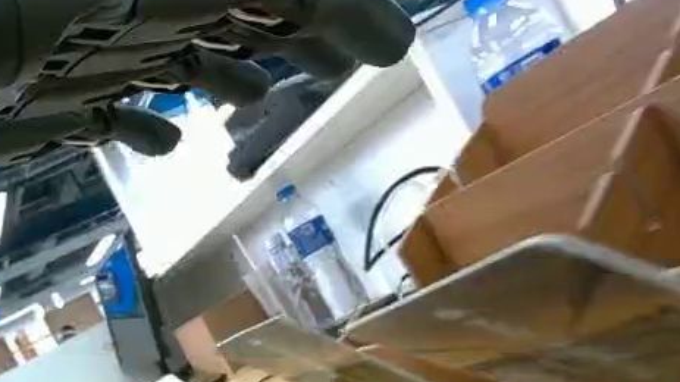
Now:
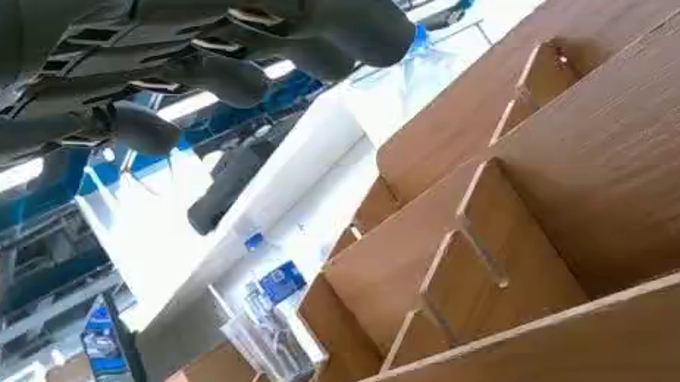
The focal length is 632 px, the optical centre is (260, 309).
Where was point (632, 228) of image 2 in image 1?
out of view
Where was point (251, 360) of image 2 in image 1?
[271, 311]
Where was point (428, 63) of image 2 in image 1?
[502, 20]
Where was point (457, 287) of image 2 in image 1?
[615, 226]
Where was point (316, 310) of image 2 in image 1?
[417, 250]
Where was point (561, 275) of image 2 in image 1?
out of view
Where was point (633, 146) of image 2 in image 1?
out of view
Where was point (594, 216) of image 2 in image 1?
out of view
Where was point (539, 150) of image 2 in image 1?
out of view
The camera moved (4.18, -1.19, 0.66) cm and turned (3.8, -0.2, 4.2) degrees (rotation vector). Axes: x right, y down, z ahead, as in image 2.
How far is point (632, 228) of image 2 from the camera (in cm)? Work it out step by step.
Same point in image 1: out of view, so can't triangulate
Depth ~ 15.0 cm
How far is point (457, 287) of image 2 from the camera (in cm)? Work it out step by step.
Same point in image 1: (615, 226)
Lens distortion: small
Corrected for the turn = (615, 226) rotated by (-3.8, 0.2, -4.2) degrees = (610, 243)
Shift in x = 610 - 457 = 153 px
Pixels from centre = 610 - 260 = 350 px
Depth = (focal length * move right - pixels from centre * move ahead) / shift = (632 * 4.18 - 350 * 0.66) / 153 = (2641.76 - 231) / 153 = 2410.76 / 153 = 15.8 cm
